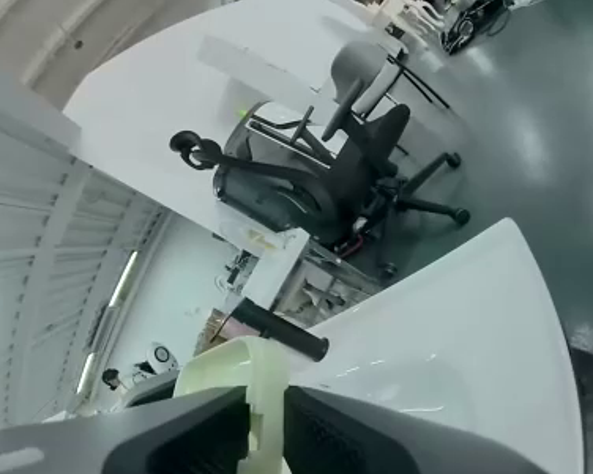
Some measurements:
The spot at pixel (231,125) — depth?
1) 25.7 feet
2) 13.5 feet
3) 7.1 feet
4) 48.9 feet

3

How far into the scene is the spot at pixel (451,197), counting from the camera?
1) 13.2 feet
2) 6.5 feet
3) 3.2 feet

3

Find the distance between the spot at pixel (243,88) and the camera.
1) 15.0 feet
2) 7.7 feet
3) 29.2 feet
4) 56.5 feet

2

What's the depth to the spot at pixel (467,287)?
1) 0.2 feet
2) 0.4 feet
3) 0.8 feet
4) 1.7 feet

3

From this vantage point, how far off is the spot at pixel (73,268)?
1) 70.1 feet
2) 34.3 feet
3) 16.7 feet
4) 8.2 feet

4

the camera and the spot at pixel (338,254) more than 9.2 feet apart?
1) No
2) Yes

1

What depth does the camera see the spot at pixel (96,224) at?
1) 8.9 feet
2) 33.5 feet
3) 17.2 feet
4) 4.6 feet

1

